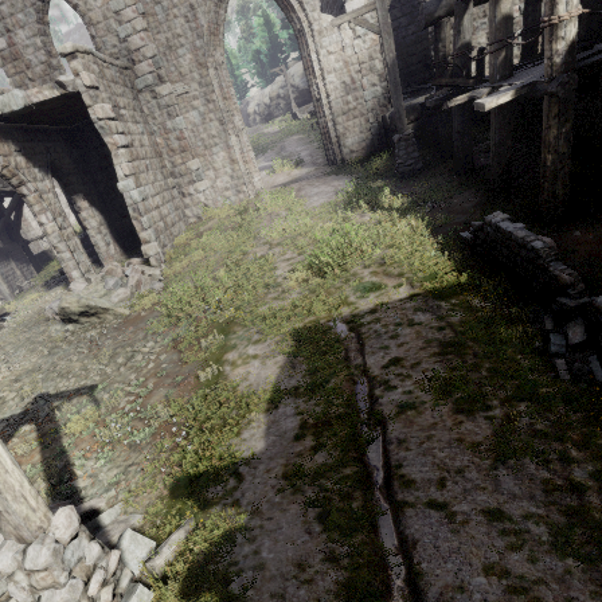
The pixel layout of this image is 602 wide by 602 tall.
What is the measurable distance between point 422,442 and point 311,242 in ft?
24.8

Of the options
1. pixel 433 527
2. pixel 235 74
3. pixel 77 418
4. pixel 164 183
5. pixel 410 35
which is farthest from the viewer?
pixel 235 74

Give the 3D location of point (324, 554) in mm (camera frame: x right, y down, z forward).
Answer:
(210, 2285, 3658)

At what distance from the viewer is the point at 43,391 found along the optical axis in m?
8.65

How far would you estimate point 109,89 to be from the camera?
14.4 m

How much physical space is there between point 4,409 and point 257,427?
6.56m

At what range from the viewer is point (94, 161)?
18.1 metres

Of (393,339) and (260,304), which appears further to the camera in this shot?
(260,304)

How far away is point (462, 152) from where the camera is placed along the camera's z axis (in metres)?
12.7

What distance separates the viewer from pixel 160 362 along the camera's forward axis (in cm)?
829

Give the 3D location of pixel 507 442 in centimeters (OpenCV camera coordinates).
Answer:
(197, 139, 422)

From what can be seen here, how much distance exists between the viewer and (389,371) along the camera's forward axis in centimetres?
574

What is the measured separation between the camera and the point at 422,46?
23.0 m

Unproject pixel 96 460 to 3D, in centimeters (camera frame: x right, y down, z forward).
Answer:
(-310, 241, 598)

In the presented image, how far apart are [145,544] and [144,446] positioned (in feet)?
6.45

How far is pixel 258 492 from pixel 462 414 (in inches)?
93.8

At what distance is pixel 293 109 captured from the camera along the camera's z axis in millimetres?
47206

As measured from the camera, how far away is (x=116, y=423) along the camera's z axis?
21.7 feet

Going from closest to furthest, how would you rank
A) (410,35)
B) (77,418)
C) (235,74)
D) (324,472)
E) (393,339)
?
1. (324,472)
2. (393,339)
3. (77,418)
4. (410,35)
5. (235,74)

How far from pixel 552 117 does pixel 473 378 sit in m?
5.25

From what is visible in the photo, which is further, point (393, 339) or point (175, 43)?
point (175, 43)

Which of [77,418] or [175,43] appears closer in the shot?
[77,418]

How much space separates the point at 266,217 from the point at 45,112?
793cm
